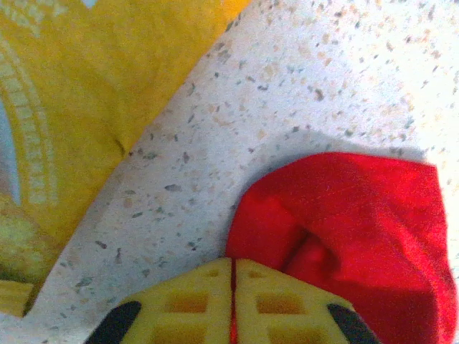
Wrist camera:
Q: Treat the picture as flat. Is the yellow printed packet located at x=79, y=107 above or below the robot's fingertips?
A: The yellow printed packet located at x=79, y=107 appears above the robot's fingertips in the picture.
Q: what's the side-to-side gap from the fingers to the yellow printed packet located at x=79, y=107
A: That's 3.4 centimetres left.
